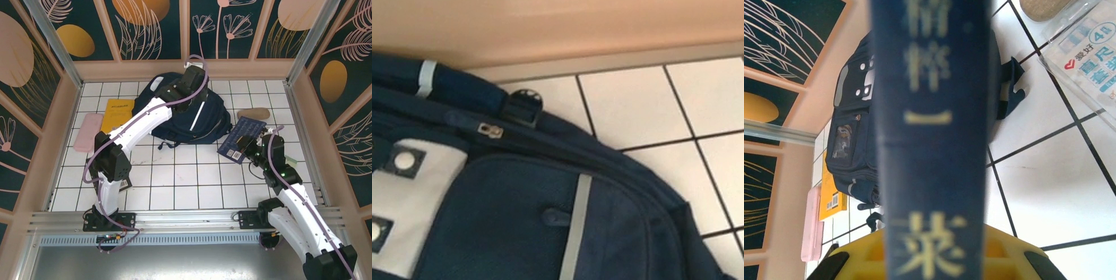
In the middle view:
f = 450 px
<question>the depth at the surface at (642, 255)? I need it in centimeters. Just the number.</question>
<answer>30.8</answer>
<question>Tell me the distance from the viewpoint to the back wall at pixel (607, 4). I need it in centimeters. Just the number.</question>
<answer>44.7</answer>
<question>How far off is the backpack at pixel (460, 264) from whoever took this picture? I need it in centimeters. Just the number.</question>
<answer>30.2</answer>
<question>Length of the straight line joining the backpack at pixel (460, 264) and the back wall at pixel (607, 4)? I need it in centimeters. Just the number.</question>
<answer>28.6</answer>
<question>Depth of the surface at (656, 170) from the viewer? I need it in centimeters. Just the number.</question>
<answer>42.0</answer>
